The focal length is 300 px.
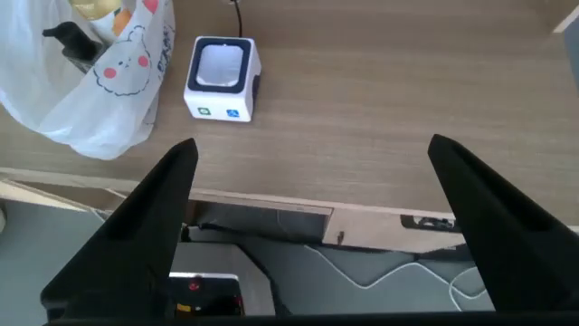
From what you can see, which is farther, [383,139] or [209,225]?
[209,225]

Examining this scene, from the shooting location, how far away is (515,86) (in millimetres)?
432

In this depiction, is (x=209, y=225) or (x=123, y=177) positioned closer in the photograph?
(x=123, y=177)

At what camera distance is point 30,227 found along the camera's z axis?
1.066 m

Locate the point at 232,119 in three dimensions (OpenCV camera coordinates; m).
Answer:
(-0.079, -0.059, 0.417)

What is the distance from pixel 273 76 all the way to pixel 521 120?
36.0 cm

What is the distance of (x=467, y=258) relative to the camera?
1040 mm

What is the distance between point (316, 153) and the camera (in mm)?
401

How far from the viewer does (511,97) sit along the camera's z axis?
42.6 cm

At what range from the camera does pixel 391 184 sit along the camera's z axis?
379 millimetres

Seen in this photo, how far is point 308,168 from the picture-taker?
15.45 inches

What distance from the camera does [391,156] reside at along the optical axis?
395 mm

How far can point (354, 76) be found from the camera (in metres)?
0.451

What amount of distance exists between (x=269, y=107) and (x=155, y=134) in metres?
0.168

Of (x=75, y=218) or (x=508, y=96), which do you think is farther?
(x=75, y=218)

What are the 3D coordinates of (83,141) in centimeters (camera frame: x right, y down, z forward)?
(-25.2, -2.4, 36.3)

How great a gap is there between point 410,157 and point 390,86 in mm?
117

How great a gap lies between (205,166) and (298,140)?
0.431 feet

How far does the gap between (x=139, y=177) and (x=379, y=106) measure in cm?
34.8

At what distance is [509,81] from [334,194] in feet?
1.055

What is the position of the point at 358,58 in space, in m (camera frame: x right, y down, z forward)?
(0.111, -0.161, 0.465)
